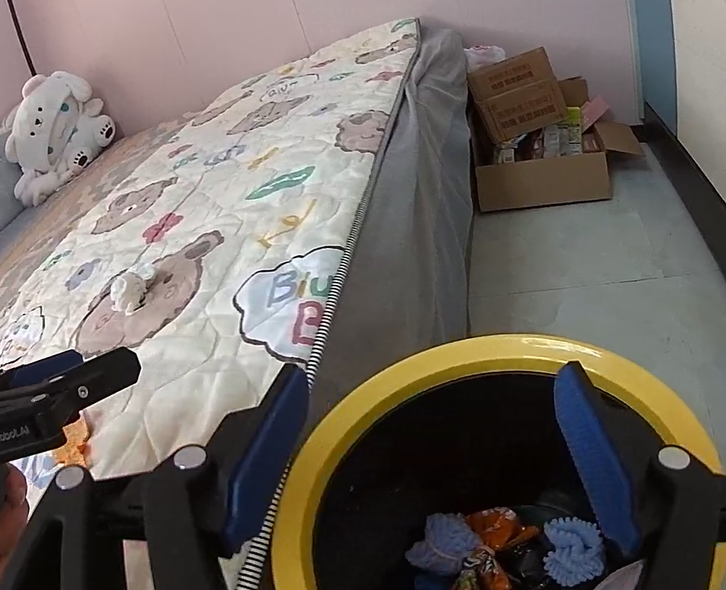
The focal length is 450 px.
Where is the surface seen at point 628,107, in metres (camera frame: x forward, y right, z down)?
(1.348, 0.985, -0.703)

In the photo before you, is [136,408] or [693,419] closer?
[693,419]

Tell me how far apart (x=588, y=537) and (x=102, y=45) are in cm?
253.9

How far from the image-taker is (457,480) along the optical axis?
0.398 meters

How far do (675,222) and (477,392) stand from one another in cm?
112.7

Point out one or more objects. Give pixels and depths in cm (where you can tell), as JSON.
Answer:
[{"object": "floor", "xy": [576, 269], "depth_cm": 107.4}, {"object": "plush toy", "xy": [56, 131]}]

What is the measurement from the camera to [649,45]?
103.9cm

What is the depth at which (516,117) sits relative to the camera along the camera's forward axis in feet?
4.186

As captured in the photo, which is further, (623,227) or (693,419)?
(623,227)

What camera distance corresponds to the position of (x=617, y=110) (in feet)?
4.504

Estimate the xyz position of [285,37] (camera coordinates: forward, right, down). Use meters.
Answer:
(1.529, -0.343, -0.999)

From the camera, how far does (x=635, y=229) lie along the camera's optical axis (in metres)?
1.095

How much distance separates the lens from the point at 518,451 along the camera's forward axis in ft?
1.187

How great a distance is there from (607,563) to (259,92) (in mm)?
1536

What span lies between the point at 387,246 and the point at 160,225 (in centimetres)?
42.1

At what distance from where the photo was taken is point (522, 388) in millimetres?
310

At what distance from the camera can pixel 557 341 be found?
11.54 inches

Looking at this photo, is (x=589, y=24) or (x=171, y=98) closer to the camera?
(x=589, y=24)
